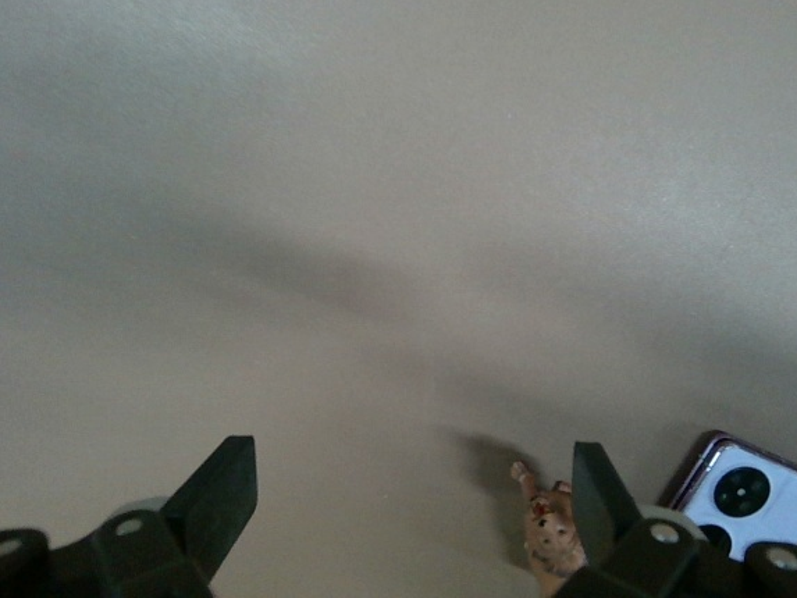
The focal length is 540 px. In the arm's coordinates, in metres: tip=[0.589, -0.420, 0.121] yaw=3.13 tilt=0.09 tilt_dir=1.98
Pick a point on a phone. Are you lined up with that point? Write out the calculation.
Phone: pixel (743, 494)
Spot straight below the gripper: (421, 352)
Error right in the picture ≈ 0.174 m
Error up in the picture ≈ -0.086 m
Picture right, in the arm's axes = (cos(yaw), sin(yaw)) = (cos(3.13), sin(3.13)) = (-1.000, 0.012)
Picture up, in the arm's axes = (-sin(yaw), cos(yaw)) = (-0.012, -1.000)
Move = error right × picture right + error up × picture up = 0.174 × (-1.000, 0.012) + (-0.086) × (-0.012, -1.000) = (-0.173, 0.088) m
Goal = tip + move = (0.589, -0.420) + (-0.173, 0.088) = (0.416, -0.332) m
Distance to move = √((-0.173)² + 0.088²) = 0.194 m
Lined up (within 0.02 m)? 0.194 ≥ 0.02, so no
